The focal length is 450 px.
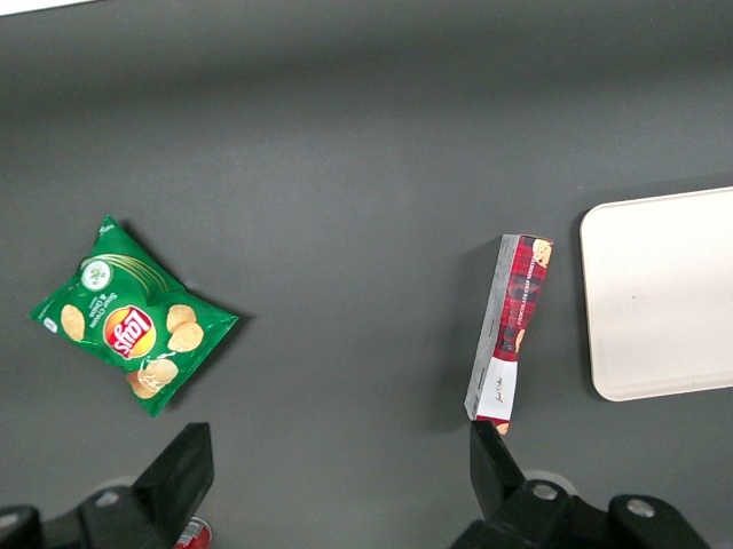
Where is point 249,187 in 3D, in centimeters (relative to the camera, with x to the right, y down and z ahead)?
(-15.1, -11.7, 55.6)

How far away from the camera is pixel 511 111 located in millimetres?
559

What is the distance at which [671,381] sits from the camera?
0.599 metres

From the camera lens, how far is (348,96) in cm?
55.1

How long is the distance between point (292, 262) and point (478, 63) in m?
0.342

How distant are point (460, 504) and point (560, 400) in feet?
0.649

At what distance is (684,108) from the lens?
56.1 centimetres

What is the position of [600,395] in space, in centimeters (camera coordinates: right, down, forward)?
(31.5, 15.6, 60.2)

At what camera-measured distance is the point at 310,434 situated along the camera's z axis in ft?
1.946

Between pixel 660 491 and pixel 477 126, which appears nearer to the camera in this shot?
pixel 477 126

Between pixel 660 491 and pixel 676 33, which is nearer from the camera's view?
pixel 676 33

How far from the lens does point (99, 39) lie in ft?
1.746

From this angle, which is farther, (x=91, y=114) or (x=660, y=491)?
(x=660, y=491)

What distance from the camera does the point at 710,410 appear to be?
0.603 m

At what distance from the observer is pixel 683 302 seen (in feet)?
1.933

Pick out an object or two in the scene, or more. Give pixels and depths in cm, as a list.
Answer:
- tray [664,292]: 58.8 cm
- red cookie box [513,326]: 49.7 cm

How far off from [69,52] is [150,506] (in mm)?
620

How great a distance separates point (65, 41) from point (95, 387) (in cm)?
42.9
